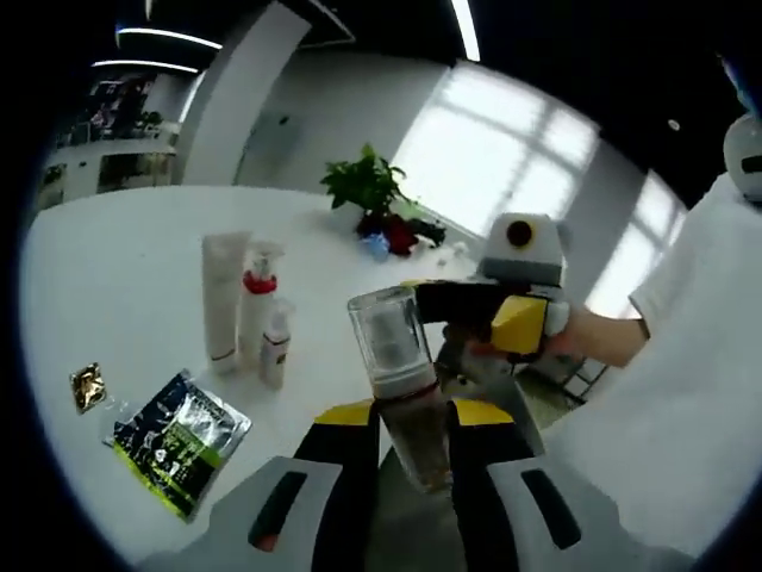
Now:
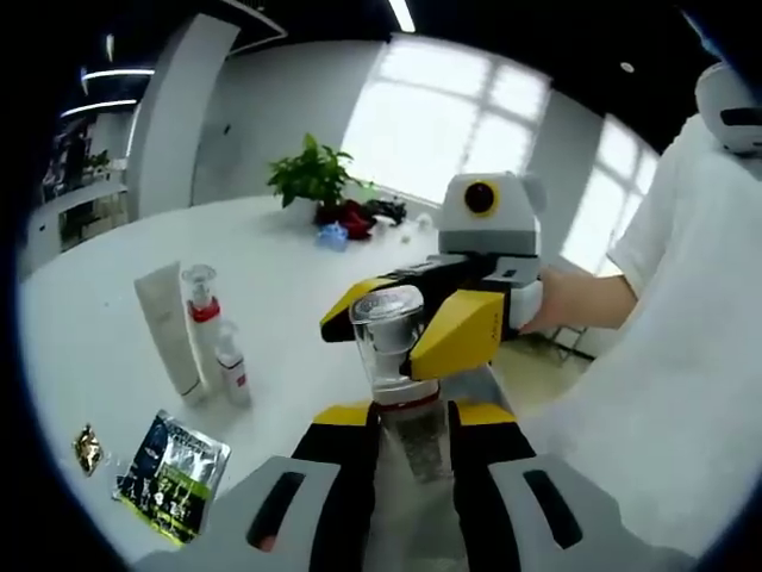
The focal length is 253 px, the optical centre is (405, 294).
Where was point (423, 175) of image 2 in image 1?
[463, 202]
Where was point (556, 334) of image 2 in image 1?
[567, 380]
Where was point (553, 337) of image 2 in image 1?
[563, 383]
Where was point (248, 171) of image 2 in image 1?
[296, 166]
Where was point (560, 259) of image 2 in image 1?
[583, 308]
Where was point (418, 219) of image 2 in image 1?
[455, 246]
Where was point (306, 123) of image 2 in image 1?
[362, 131]
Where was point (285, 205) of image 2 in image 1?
[334, 207]
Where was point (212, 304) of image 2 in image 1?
[271, 280]
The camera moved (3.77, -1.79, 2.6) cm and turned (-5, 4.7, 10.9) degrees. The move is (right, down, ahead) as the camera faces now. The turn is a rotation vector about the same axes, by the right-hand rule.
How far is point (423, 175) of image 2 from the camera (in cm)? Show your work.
Match in image 1: (463, 202)
Lens distortion: too large to triangulate
Depth by eye ≈ 206.2 cm
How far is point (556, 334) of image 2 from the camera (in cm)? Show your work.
Match in image 1: (567, 380)
Lens distortion: too large to triangulate
Depth by eye ≈ 228.1 cm
